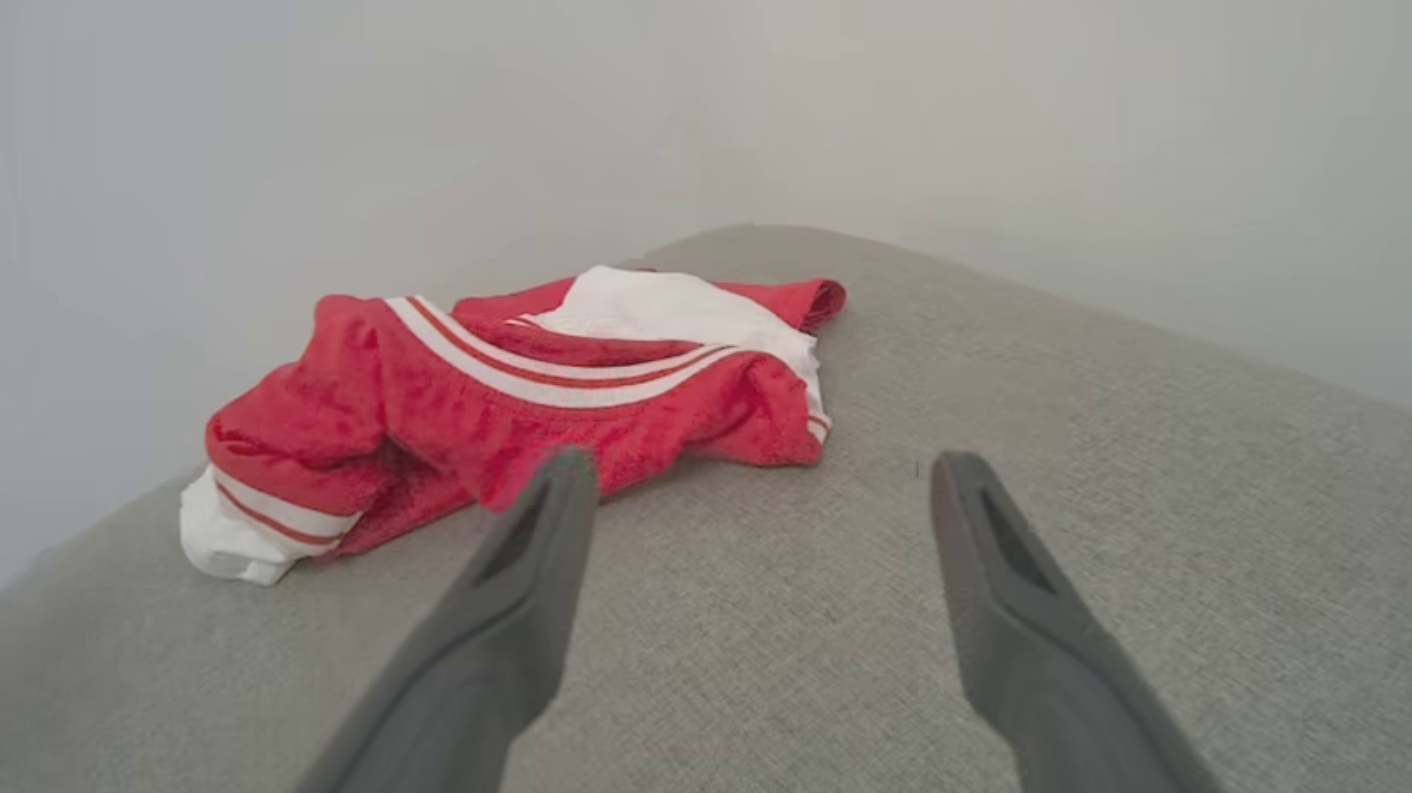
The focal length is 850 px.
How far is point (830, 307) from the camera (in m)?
0.403
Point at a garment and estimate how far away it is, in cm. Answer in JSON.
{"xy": [480, 396], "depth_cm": 30.6}
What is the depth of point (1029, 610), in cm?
8.3
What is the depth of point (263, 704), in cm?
27.1
